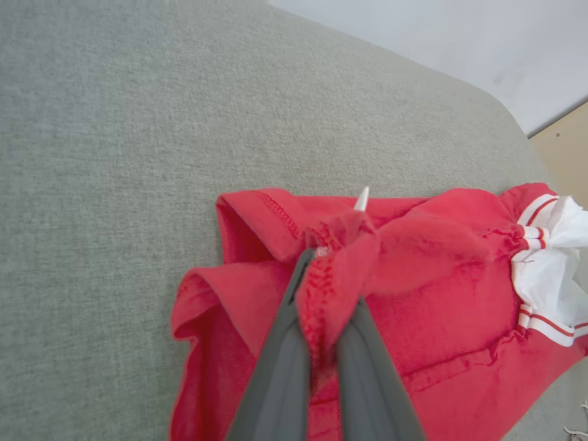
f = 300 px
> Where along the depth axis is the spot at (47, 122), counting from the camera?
Maybe 141 mm.
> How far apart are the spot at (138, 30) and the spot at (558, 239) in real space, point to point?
I get 372 mm.
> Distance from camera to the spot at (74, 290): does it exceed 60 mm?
Yes.
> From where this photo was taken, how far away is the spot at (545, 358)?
I'd estimate 231 mm.
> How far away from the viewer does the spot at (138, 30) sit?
I'd estimate 194 mm.
